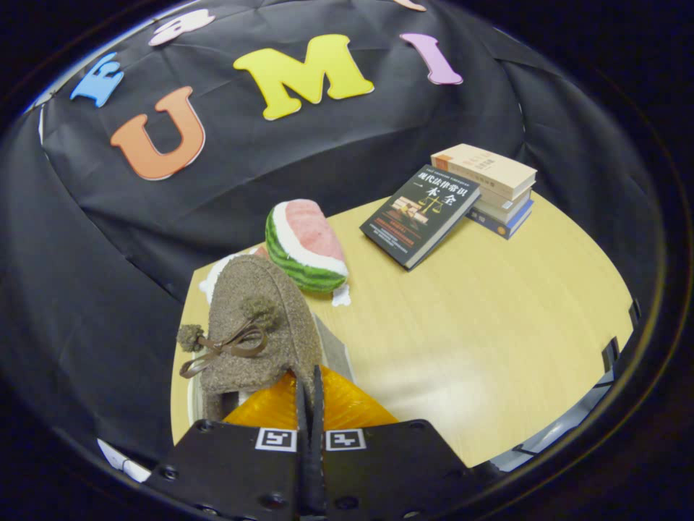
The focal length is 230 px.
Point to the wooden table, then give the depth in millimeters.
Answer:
(486,333), 328 millimeters

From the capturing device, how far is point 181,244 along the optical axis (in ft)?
2.251

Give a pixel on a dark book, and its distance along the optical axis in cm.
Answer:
[421, 215], 49.0 cm

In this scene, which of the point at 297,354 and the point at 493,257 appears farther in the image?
the point at 493,257

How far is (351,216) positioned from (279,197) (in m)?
0.240

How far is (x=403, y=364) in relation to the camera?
0.333 meters

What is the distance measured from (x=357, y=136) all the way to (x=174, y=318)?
3.490 ft

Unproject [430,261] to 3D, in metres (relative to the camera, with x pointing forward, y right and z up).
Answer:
(0.493, 0.185, -0.002)

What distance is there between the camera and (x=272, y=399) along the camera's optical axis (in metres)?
0.091

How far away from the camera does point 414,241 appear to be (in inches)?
18.45

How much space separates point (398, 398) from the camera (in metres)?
0.286

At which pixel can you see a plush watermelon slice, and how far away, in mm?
(306, 247), 430 mm

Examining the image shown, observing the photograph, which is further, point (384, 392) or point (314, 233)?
point (314, 233)

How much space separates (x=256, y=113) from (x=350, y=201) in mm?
454

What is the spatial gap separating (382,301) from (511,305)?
0.864 ft

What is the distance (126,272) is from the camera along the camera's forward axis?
0.580 meters

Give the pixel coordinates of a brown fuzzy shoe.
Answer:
(258, 325)

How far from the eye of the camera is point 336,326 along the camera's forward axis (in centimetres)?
42.5

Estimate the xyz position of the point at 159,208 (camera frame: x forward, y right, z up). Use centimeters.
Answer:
(57.2, -61.8, 21.0)

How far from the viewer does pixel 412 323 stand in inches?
15.41

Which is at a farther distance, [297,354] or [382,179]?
[382,179]
